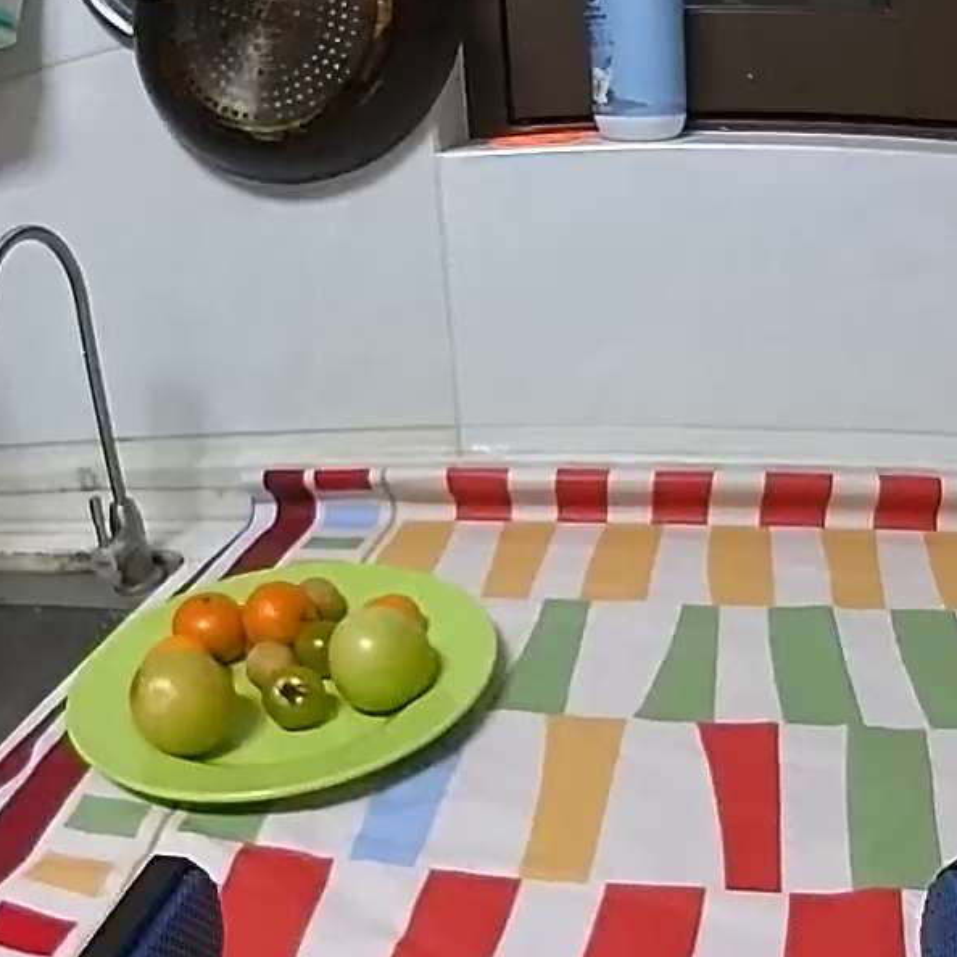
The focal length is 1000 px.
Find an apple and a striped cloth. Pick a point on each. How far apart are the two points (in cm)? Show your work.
Apple: at (384, 659), depth ~ 44.5 cm
Striped cloth: at (883, 766), depth ~ 41.1 cm
Offset across the image ~ 22.4 cm
Depth offset = 44.5 - 41.1 = 3.4 cm
Total distance = sqrt(offset across the image**2 + depth offset**2) = sqrt(22.4**2 + 3.4**2) = 22.7 cm
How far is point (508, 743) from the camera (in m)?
0.44
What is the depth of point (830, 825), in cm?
38.1
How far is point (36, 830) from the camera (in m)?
0.39
